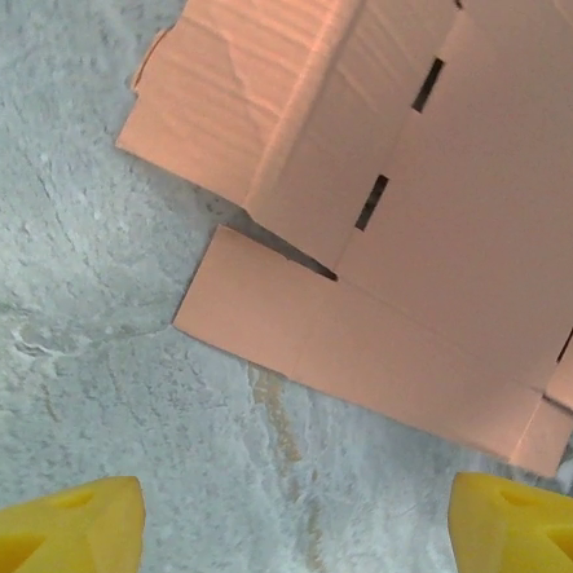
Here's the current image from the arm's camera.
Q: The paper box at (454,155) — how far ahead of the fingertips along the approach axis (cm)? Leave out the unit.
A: 13.1
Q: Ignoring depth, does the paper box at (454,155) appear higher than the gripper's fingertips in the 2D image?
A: yes
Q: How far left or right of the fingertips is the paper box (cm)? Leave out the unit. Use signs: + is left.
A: -6.1
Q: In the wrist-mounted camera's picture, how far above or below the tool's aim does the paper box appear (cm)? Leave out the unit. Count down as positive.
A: -4.2
